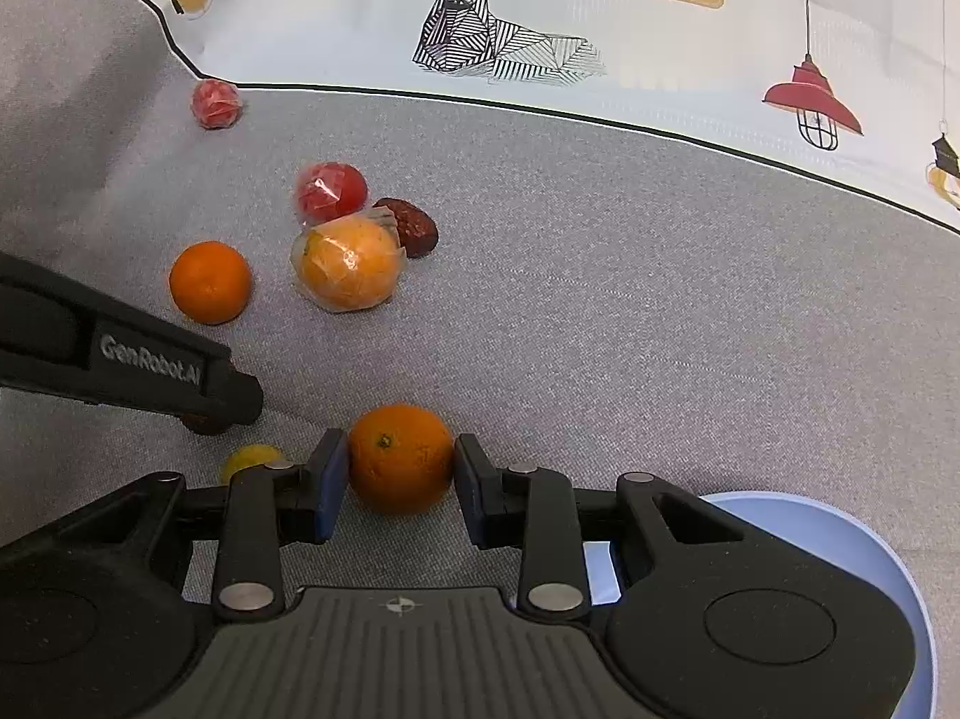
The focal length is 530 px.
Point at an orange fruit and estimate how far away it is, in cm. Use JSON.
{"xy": [400, 448], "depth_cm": 14.2}
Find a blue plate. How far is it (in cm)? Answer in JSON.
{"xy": [829, 533], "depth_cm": 12.5}
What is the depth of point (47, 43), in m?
0.216
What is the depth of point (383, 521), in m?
0.176
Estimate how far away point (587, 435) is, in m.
0.183
